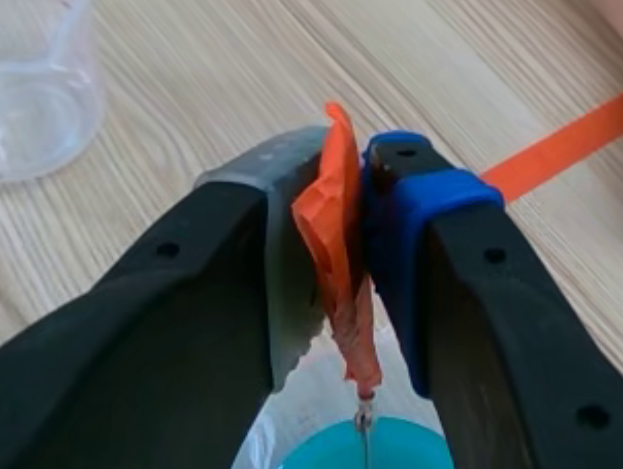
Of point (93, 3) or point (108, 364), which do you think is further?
point (93, 3)

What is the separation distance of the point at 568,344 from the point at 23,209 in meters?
0.333

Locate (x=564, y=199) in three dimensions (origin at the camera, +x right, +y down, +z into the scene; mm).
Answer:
(118, -16, 369)

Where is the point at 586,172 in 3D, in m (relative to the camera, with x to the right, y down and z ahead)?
(0.133, -0.029, 0.377)

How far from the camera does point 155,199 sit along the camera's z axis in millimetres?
373

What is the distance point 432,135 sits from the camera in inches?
15.30

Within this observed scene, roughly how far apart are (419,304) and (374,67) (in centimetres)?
32.2

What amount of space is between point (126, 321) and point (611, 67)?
1.273ft

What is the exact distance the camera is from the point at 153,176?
0.379 m

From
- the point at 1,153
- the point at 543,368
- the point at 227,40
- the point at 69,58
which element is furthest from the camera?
the point at 227,40

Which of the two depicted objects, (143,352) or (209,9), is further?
(209,9)

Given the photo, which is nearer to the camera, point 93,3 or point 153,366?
point 153,366

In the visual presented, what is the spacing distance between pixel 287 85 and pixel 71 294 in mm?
141

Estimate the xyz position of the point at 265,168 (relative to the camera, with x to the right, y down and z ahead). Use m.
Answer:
(-0.006, -0.009, 0.113)

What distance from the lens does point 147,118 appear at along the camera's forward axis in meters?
0.396

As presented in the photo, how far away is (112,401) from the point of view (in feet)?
0.250

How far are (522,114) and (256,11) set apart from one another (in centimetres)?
15.2

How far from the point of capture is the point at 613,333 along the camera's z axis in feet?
1.101

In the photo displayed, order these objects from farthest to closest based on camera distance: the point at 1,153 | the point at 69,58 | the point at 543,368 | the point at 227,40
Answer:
the point at 227,40 → the point at 1,153 → the point at 69,58 → the point at 543,368

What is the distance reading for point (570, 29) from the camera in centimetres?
42.4

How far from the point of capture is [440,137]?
0.388m

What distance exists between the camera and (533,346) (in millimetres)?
73

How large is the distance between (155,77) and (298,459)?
0.210 meters
